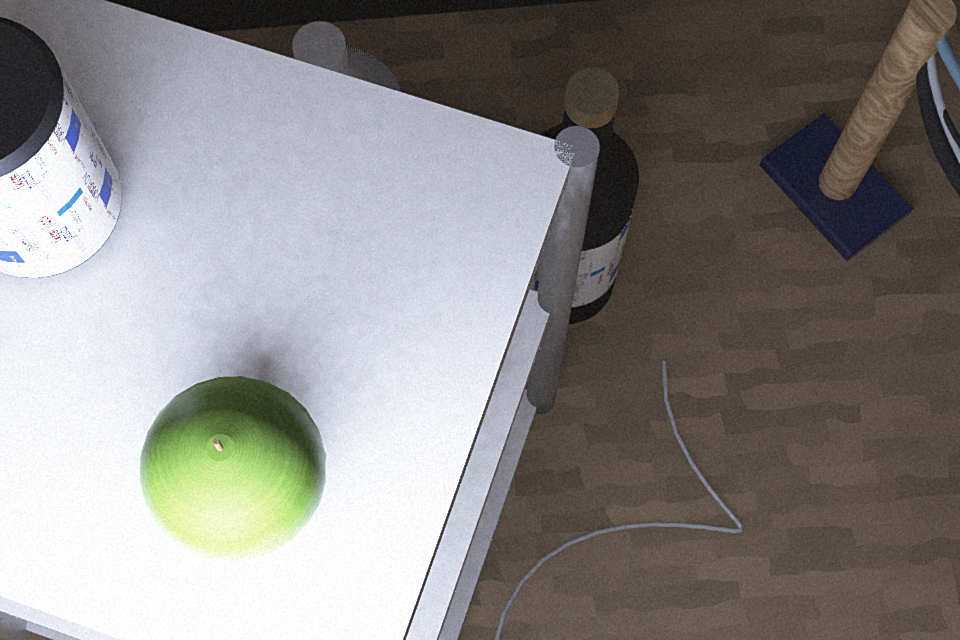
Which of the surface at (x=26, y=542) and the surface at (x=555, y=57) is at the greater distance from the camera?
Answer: surface at (x=555, y=57)
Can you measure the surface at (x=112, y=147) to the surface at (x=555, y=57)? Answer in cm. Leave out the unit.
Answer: 56.5
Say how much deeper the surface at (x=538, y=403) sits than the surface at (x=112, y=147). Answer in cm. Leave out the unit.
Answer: 37.9
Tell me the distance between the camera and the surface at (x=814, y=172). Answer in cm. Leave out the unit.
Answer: 114.7
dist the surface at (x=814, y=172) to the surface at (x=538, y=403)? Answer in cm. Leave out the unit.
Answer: 28.4
